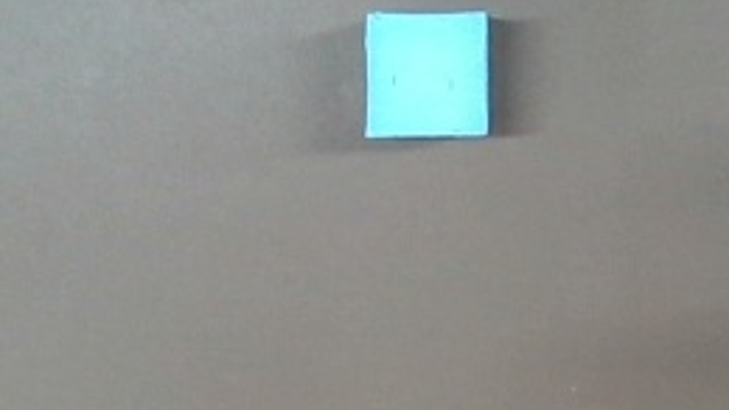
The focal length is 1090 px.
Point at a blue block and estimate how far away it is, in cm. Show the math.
Pixel: (424, 60)
Edge pixels: (368, 75), (489, 75)
Apparent size = 489 - 368 = 121 px
Real size ≈ 5.9 cm
Distance from the camera = focal length × real size / apparent size = 1090 × 5.9 / 121 = 53.1 cm
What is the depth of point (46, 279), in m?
0.627
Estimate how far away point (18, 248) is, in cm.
62.4
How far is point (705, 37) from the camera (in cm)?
57.6
